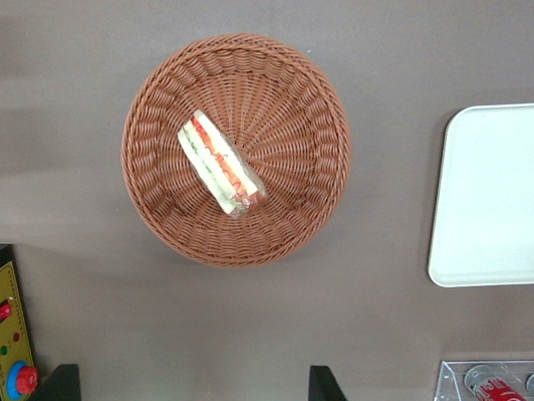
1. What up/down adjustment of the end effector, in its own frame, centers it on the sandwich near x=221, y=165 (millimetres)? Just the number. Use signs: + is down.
-97
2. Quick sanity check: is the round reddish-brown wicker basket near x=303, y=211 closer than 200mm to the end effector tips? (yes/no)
no
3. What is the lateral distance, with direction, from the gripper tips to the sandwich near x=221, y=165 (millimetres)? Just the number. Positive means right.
+8
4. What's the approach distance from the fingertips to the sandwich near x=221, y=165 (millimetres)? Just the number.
315
